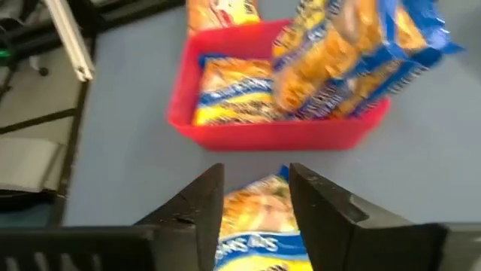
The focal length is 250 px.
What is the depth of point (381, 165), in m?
0.223
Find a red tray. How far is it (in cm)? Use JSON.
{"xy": [239, 41], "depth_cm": 27.4}
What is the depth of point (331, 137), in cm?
21.3
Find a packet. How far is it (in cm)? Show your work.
Position in the image: (213, 13)
Endpoints: (189, 17), (258, 15)
Size in the image = √((258 − 189)² + (17 − 15)²) = 69 px
True size ≈ 9.8 cm
Distance = focal length × true size ÷ size in the image = 250 × 9.8 ÷ 69 = 35.5 cm
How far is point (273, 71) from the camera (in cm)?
24.8
